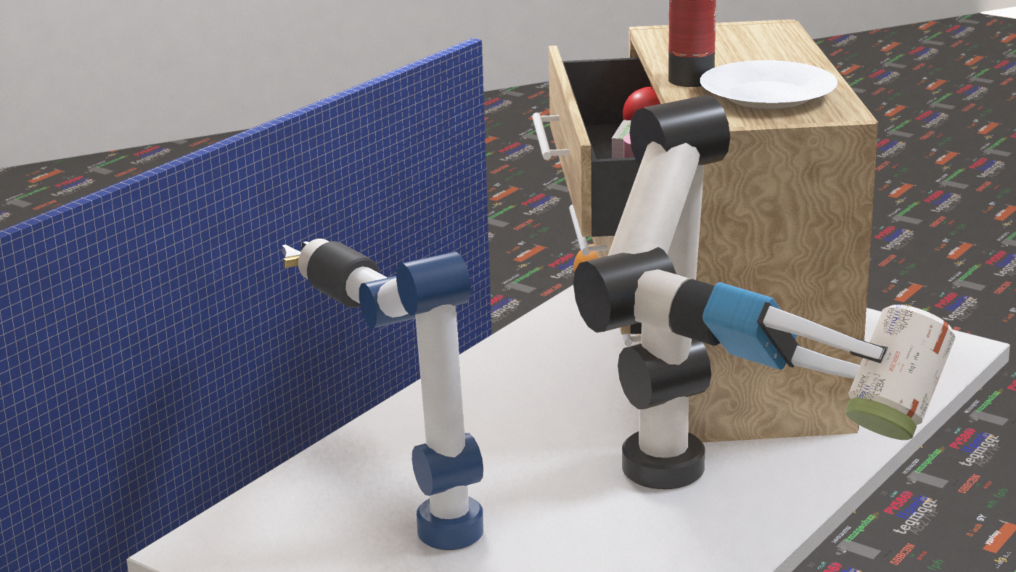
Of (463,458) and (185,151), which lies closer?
(463,458)

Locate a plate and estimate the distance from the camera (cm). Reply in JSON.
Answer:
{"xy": [768, 83], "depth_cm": 231.4}

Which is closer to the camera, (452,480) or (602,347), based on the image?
(452,480)

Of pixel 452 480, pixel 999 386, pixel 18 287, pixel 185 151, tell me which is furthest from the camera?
pixel 185 151

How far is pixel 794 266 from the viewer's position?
224.5cm

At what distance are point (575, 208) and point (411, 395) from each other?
0.38m

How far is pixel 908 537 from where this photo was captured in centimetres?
361.1

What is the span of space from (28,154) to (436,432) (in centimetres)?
395.8

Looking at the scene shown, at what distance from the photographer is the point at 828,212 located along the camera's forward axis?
221.8 cm

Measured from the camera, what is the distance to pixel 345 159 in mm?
2760

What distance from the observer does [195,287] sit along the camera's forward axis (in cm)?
255.4

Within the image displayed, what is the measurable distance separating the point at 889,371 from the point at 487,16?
4542mm

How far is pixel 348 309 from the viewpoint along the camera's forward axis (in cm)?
285.0

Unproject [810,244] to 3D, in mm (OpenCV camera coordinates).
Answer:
(375, -51, 2234)

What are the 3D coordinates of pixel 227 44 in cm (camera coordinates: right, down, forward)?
(-91.0, -78.3, 584.1)

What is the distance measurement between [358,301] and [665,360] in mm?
432

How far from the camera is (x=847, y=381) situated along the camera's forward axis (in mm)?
2318

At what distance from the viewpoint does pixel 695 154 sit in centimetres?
203.6
